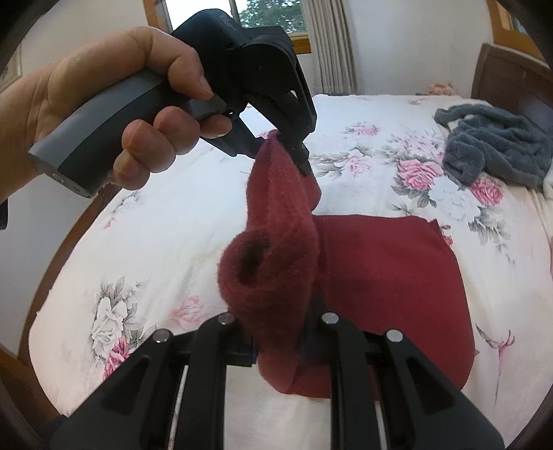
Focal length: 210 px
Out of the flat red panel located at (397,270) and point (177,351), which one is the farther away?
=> flat red panel located at (397,270)
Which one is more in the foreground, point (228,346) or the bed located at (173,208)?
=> point (228,346)
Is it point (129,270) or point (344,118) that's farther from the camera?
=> point (344,118)
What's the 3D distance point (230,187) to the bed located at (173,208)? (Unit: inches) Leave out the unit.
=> 6.9
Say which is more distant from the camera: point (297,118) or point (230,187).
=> point (230,187)
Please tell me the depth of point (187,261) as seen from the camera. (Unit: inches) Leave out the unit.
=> 15.8
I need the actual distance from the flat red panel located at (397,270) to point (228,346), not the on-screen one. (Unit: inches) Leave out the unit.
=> 11.8
